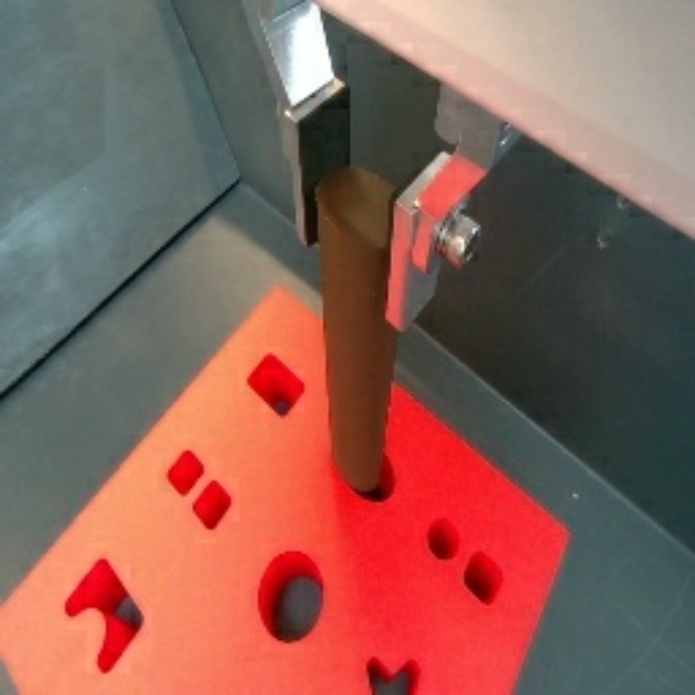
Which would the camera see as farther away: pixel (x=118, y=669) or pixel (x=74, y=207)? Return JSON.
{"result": "pixel (x=74, y=207)"}

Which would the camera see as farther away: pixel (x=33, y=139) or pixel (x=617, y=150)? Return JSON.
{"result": "pixel (x=33, y=139)"}

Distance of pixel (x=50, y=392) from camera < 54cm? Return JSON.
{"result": true}

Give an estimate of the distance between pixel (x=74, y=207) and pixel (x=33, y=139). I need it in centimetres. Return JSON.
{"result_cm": 5.0}

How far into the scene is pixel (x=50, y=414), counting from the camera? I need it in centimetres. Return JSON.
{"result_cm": 33.2}

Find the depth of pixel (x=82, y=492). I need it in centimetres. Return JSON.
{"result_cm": 30.4}

